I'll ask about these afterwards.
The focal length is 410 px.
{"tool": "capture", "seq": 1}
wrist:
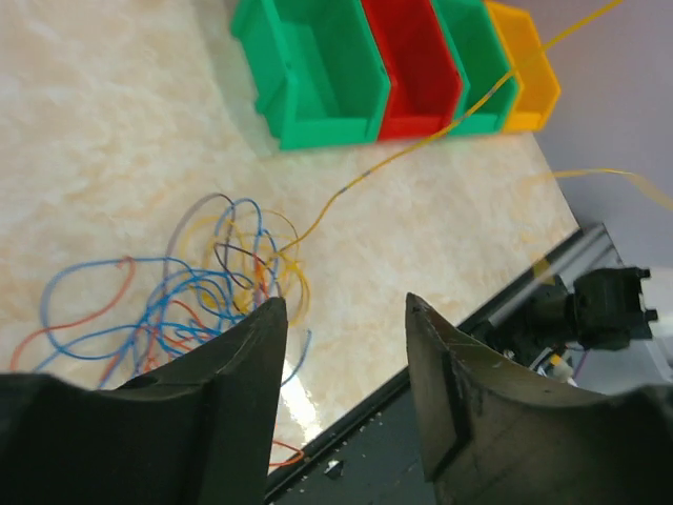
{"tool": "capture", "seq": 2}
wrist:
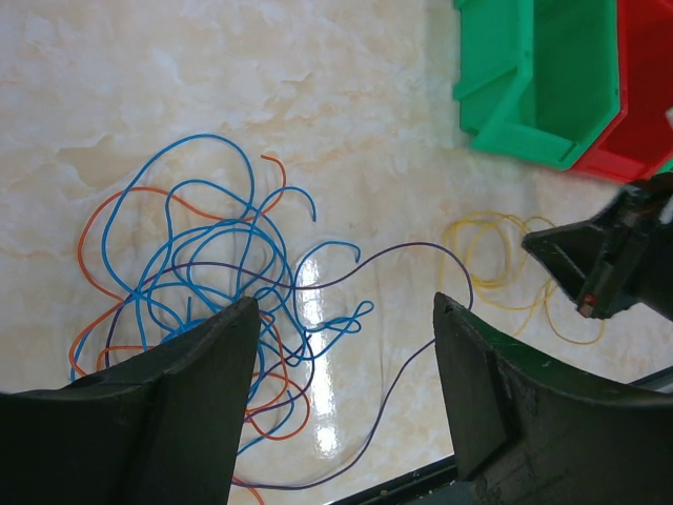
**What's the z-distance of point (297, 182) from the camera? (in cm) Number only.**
29.6

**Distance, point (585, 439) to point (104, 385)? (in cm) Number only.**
7.5

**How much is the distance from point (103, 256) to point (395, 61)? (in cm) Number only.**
26.8

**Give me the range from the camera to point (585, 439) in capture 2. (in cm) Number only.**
5.3

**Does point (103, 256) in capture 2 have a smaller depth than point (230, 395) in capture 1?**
No.

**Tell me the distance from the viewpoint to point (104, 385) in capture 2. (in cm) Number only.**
7.0

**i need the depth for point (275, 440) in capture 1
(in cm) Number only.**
34.9

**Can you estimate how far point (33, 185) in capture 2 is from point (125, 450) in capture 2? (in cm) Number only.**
22.5

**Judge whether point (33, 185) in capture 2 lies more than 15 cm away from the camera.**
Yes.

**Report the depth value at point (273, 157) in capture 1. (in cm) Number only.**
42.1

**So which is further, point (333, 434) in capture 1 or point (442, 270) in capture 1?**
point (442, 270) in capture 1

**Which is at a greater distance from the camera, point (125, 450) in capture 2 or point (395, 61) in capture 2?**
point (395, 61) in capture 2

